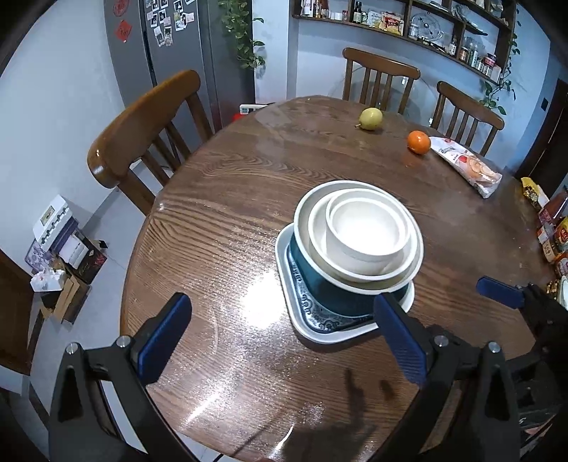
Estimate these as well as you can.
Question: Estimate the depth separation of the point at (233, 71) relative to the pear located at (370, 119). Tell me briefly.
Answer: Estimated 567 millimeters.

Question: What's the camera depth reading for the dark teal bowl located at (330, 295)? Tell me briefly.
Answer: Maybe 195 millimeters.

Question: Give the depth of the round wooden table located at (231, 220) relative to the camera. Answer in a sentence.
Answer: Its depth is about 299 millimeters.

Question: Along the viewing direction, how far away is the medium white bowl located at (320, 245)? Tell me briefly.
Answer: About 199 millimeters.

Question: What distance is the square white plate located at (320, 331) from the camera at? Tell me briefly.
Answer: Estimated at 206 millimeters.

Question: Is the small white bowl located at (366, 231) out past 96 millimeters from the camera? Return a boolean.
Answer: true

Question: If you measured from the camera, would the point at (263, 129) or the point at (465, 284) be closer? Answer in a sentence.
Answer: The point at (465, 284) is closer.

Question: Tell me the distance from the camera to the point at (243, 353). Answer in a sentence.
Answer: It's about 201 millimeters away.

